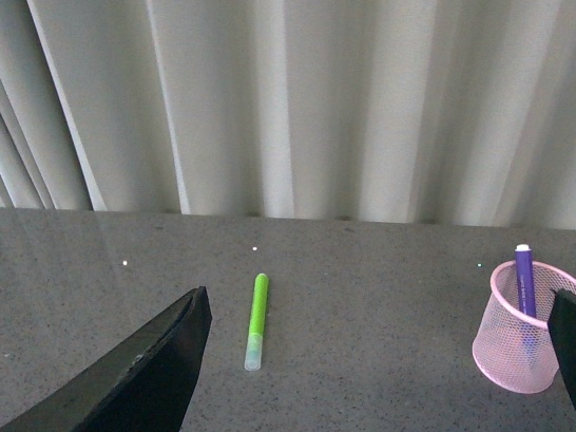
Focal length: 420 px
Projected onto the approach axis, the distance from the fingertips to the purple pen comes to 251 mm.
The lateral move that lines the hand up with the purple pen is 170 mm to the right.
